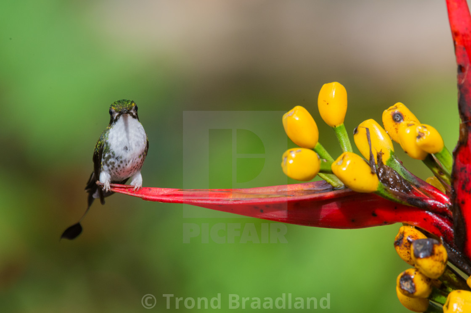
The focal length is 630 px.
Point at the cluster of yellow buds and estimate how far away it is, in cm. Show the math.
Location: (365, 144)
Endpoints: (290, 138), (450, 155)
Apparent size = sqrt((450 - 290)^2 + (155 - 138)^2) = 161 px
Real size: about 8.1 cm
Depth = focal length * real size / apparent size = 630 * 8.1 / 161 = 31.7 cm
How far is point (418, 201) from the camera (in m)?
0.319
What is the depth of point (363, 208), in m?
0.334
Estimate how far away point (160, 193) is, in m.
0.355
